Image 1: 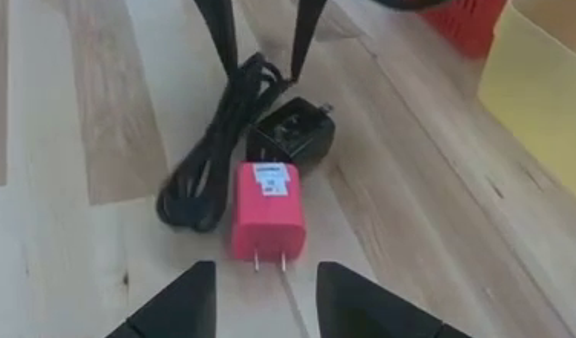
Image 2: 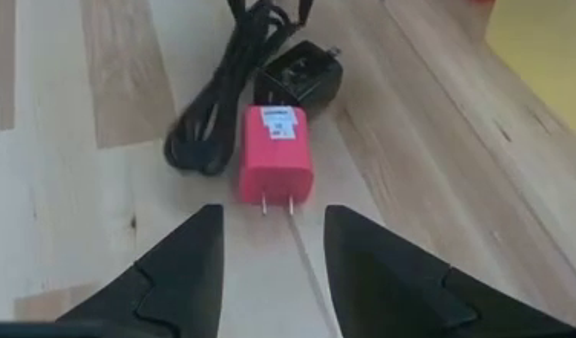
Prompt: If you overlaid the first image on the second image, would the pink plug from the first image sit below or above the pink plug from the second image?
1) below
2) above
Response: 1)

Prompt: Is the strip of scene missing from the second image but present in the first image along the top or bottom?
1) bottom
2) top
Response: 2)

